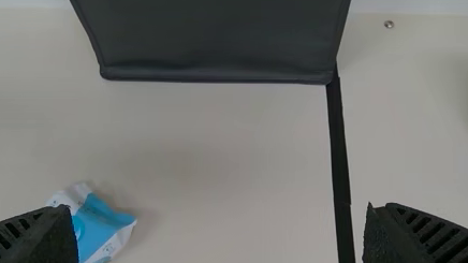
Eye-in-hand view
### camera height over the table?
43.2 cm

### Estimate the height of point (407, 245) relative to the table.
34.3 cm

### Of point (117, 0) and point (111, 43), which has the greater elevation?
point (117, 0)

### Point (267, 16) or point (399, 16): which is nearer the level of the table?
point (399, 16)

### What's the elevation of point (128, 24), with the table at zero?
8.6 cm

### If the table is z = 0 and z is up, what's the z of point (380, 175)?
0.0 cm

